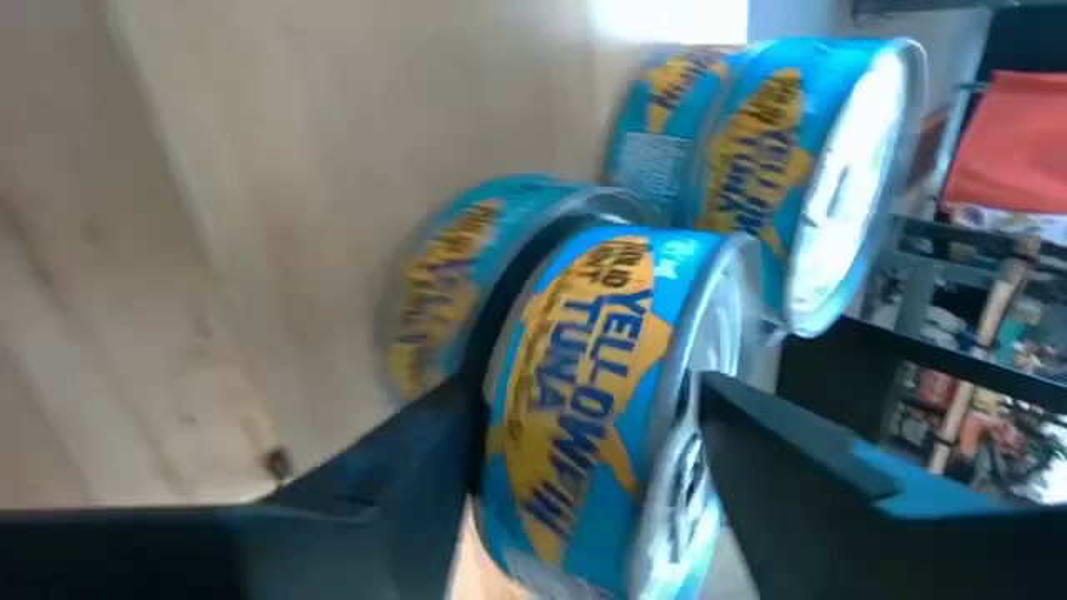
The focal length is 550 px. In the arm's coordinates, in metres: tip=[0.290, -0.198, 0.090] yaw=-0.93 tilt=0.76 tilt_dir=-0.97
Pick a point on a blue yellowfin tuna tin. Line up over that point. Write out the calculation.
Blue yellowfin tuna tin: at (609, 400)
Spot straight below the gripper: (597, 394)
Gap right in the picture: about -0.015 m (measured parallel to the ground, though from here the point appears right of the landing spot)
Gap up in the picture: about 0.011 m
Picture right, in the arm's axes = (cos(yaw), sin(yaw)) = (cos(-0.93), sin(-0.93)) = (0.598, -0.802)
Picture up, in the arm's axes = (-sin(yaw), cos(yaw)) = (0.802, 0.598)
Move = gap right * picture right + gap up * picture up = -0.015 * (0.598, -0.802) + 0.011 * (0.802, 0.598) = (0.000, 0.019) m
Target = tip + move = (0.290, -0.198) + (0.000, 0.019) = (0.290, -0.179) m
Length of the move = sqrt(0.000^2 + 0.019^2) = 0.019 m
Lined up before moving (within 0.02 m)? 0.019 < 0.02, so yes
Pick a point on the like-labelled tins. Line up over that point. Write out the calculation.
Like-labelled tins: at (784, 150)
Spot straight below the gripper: (597, 394)
Gap right in the picture: about 0.070 m
Gap up in the picture: about 0.042 m
Picture right, in the arm's axes = (cos(yaw), sin(yaw)) = (cos(-0.93), sin(-0.93)) = (0.598, -0.802)
Picture up, in the arm's axes = (-sin(yaw), cos(yaw)) = (0.802, 0.598)
Move = gap right * picture right + gap up * picture up = 0.070 * (0.598, -0.802) + 0.042 * (0.802, 0.598) = (0.076, -0.031) m
Target = tip + move = (0.290, -0.198) + (0.076, -0.031) = (0.366, -0.229) m
Length of the move = sqrt(0.076^2 + (-0.031)^2) = 0.082 m
Lined up before moving (within 0.02 m)? 0.082 >= 0.02, so no
